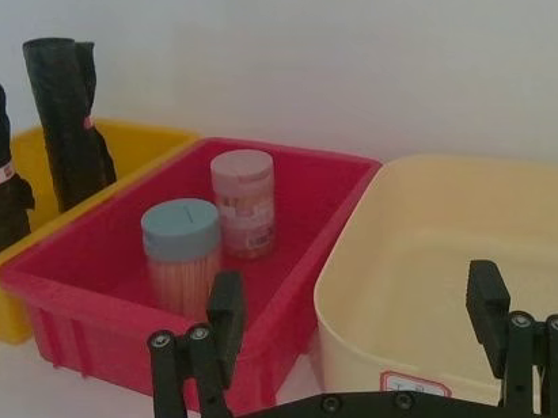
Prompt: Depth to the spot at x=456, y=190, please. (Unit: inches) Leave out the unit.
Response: 17

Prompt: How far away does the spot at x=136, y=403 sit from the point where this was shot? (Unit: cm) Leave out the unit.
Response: 33

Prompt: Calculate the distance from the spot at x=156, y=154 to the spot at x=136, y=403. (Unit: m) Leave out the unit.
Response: 0.27

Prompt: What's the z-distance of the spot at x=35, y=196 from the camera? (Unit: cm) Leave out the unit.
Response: 54

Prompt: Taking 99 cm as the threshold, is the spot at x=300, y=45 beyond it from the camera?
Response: no

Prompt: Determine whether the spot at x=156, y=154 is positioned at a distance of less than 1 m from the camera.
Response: yes

